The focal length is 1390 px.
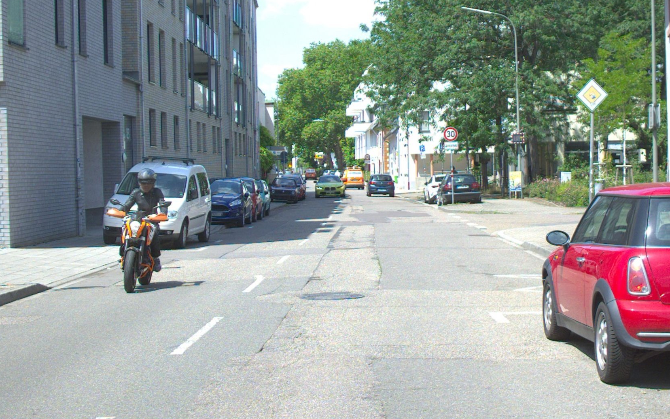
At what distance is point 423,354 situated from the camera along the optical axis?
11.7 m

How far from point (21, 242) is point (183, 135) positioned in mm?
23648

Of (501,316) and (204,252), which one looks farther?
(204,252)

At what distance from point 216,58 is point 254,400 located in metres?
57.2

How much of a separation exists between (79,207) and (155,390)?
23.2 m

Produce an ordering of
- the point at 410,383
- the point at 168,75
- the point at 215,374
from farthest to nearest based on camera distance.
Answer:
the point at 168,75 > the point at 215,374 > the point at 410,383

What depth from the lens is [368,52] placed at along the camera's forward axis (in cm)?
7638

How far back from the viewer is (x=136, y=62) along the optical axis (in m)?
43.7

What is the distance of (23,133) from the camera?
27.7 m

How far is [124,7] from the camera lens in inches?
1552

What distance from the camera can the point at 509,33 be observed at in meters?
71.2

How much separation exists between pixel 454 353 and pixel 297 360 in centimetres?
137

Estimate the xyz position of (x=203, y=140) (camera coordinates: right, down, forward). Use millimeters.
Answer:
(-5388, -2829, 56970)

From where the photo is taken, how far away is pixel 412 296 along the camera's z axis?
1687 cm

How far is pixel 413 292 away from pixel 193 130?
36.7 metres

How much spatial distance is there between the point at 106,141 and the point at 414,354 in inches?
1173

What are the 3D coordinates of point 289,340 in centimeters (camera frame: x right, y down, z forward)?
(-42, 119, 1273)

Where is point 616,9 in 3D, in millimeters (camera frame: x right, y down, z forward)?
(13576, -9580, 66777)

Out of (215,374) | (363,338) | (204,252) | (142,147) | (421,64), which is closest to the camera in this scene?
(215,374)

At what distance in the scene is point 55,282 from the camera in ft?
69.0

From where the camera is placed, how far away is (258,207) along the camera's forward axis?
1697 inches

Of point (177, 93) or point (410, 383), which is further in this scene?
point (177, 93)

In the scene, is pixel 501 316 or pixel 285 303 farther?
pixel 285 303
